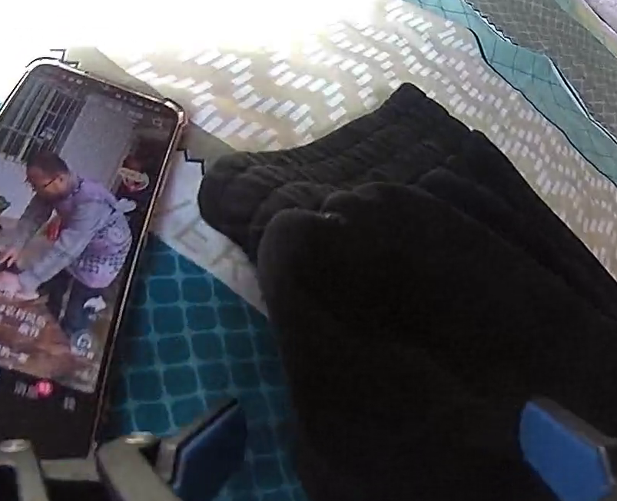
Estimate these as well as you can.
Operator: The spot at pixel column 270, row 357: more than 0.08m from the lens or not?
(1) Yes
(2) No
Robot: (1) Yes
Operator: The spot at pixel column 294, row 477: more than 0.1m from the lens or not?
(1) Yes
(2) No
Robot: (1) Yes
Operator: The spot at pixel column 14, row 398: more than 0.2m from the lens or not?
(1) No
(2) Yes
Robot: (1) No
Operator: The spot at pixel column 342, row 121: more than 0.4m from the lens or not?
(1) Yes
(2) No
Robot: (2) No
Operator: The spot at pixel column 134, row 171: more than 0.09m from the lens or not?
(1) Yes
(2) No
Robot: (1) Yes
Operator: The spot at pixel column 96, row 281: more than 0.3m from the lens or not?
(1) Yes
(2) No
Robot: (2) No
Operator: distance camera the spot at pixel column 144, row 403
(1) 0.262m
(2) 0.165m
Robot: (2) 0.165m
